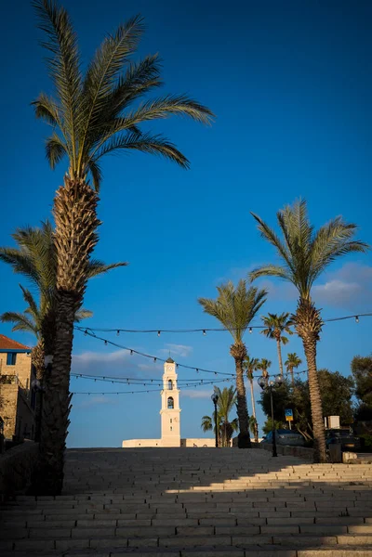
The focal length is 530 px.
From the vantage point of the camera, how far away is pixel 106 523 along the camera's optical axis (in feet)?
30.5

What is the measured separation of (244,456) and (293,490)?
35.1 feet

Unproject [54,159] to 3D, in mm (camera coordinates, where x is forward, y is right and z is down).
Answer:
(17641, -4348, -3948)

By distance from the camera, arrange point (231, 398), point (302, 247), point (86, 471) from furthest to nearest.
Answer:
1. point (231, 398)
2. point (302, 247)
3. point (86, 471)

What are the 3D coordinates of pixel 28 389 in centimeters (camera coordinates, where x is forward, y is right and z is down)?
(4303, -1270, 896)

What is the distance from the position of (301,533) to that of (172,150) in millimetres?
10620

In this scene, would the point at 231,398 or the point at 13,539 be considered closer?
the point at 13,539

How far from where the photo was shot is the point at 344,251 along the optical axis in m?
21.1

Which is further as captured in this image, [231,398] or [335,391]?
[231,398]

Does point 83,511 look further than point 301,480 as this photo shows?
No

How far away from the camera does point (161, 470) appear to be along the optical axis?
17.5 meters

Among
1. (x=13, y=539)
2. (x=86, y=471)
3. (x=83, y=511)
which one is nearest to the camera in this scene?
(x=13, y=539)

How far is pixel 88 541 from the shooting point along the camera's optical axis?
825 cm

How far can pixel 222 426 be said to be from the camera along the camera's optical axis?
65.7 metres

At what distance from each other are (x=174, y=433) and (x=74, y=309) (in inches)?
1952

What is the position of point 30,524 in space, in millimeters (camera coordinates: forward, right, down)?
(9328, -2721, 4314)

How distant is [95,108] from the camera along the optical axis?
13867 mm

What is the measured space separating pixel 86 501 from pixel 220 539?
369cm

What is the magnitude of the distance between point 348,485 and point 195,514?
207 inches

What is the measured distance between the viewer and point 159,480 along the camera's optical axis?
1489 cm

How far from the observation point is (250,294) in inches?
1219

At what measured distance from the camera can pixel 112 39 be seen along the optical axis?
44.3 ft

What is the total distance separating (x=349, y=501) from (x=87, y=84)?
11.7m
